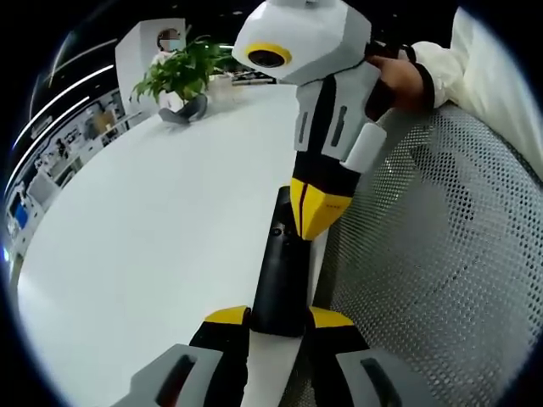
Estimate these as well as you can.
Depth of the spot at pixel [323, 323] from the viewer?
8.2cm
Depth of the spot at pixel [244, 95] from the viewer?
75.1cm
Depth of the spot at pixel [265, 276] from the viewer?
13.5cm
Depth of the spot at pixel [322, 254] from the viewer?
15.4cm
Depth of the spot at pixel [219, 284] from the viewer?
13.9cm
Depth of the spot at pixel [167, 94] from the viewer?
44.5cm
